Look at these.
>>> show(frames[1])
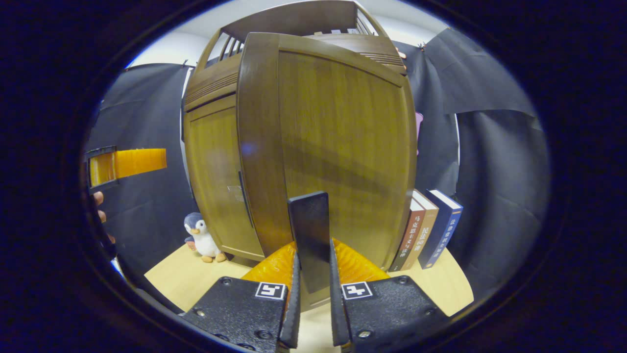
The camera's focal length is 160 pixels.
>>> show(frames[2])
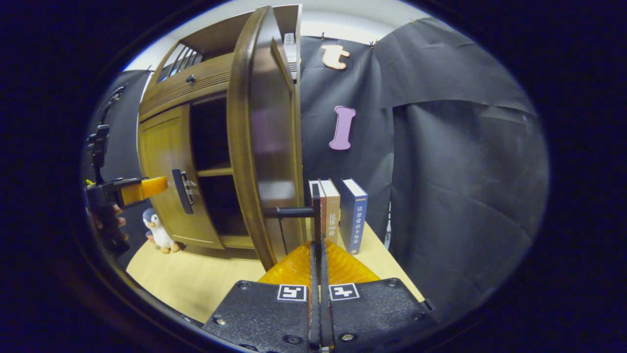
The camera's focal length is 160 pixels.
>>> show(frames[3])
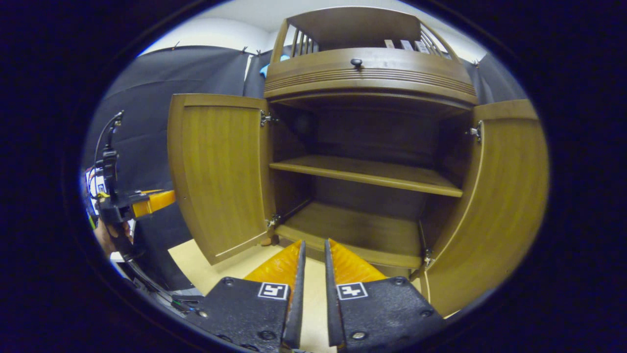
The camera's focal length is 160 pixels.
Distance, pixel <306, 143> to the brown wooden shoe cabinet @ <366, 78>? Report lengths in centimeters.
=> distance from pixel <306, 143> to the brown wooden shoe cabinet @ <366, 78> is roughly 36.1 centimeters
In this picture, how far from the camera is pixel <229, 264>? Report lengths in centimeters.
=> Seen from the camera, pixel <229, 264> lies at a depth of 39.9 centimeters.
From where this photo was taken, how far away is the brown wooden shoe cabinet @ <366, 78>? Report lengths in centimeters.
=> From where the picture was taken, the brown wooden shoe cabinet @ <366, 78> is about 23.2 centimeters away.
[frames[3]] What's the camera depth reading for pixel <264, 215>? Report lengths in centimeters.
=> Pixel <264, 215> sits 45.2 centimeters from the camera.
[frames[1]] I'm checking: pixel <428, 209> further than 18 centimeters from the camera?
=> yes
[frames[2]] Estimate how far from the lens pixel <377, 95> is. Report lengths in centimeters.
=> Seen from the camera, pixel <377, 95> lies at a depth of 76.0 centimeters.
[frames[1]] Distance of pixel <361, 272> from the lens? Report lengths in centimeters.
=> Relative to the camera, pixel <361, 272> sits at a depth of 8.0 centimeters.
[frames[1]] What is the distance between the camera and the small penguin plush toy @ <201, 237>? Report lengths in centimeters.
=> The range from the camera to the small penguin plush toy @ <201, 237> is 41.4 centimeters.
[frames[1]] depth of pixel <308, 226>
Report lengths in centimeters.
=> Judging by eye, pixel <308, 226> is 11.0 centimeters from the camera.
